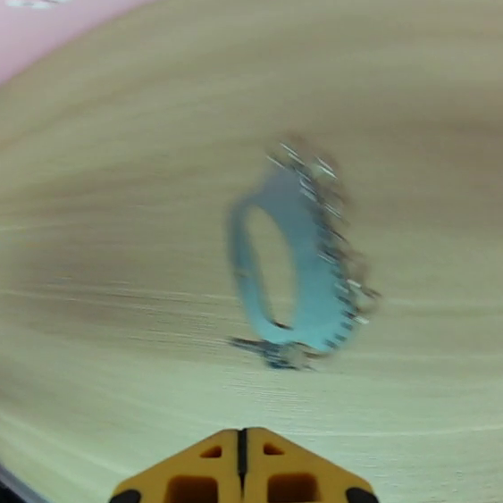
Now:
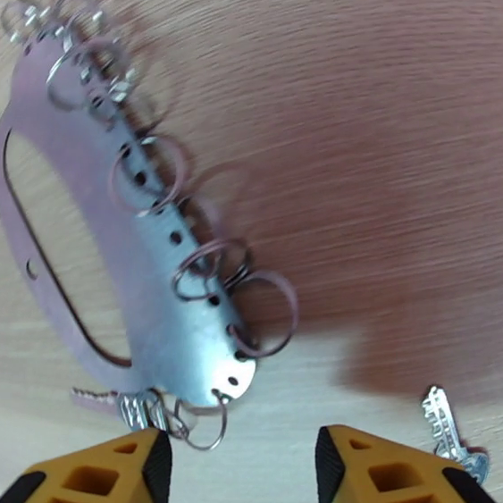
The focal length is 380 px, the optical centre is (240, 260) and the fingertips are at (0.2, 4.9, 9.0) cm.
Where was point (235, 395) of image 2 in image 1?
[338, 347]
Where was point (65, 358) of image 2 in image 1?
[240, 319]
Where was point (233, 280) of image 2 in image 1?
[356, 295]
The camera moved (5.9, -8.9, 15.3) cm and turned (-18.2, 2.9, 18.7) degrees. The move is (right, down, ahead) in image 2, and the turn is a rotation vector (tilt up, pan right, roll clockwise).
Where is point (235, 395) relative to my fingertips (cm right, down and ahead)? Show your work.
In image 1: (338, 347)
Lens distortion: small
Corrected for the turn = (338, 347) rotated by (18.2, -2.9, -18.7) degrees = (320, 194)
Shift in y = 194 - 395 = -201 px
Pixels from centre = 194 - 260 = -66 px
Depth = (focal length · move down - pixels from centre · move ahead) / shift = (380 · (-8.9) - (-66) · 15.3) / (-201) = (-3382 - (-1009.8)) / (-201) = -2372.2 / (-201) = 11.8 cm
Right of the camera ≈ -0.2 cm
Down from the camera ≈ 4.4 cm
Offset = (right, down, depth) - fingertips = (-0.2, 4.4, 11.8) - (0.2, 4.9, 9.0) = (-0.4, -0.5, 2.8) cm
If I closed now, would that point be between the fingertips? no
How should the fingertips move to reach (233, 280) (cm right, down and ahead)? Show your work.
In image 1: (356, 295)
Lens distortion: small
Corrected for the turn = (356, 295) rotated by (18.2, -2.9, -18.7) degrees = (325, 138)
Shift in y = 138 - 280 = -142 px
Pixels from centre = 138 - 260 = -122 px
Depth = (focal length · move down - pixels from centre · move ahead) / shift = (380 · (-8.9) - (-122) · 15.3) / (-142) = (-3382 - (-1866.6)) / (-142) = -1515.4 / (-142) = 10.7 cm
Right of the camera = (x - centre x) · depth / focal length = (233 - 240) · 10.7 / 380 = -0.2 cm
Down from the camera = (y - centre y) · depth / focal length = (280 - 260) · 10.7 / 380 = 0.6 cm
Offset = (right, down, depth) - fingertips = (-0.2, 0.6, 10.7) - (0.2, 4.9, 9.0) = (-0.4, -4.3, 1.7) cm
If I closed now, would that point be between the fingertips? no
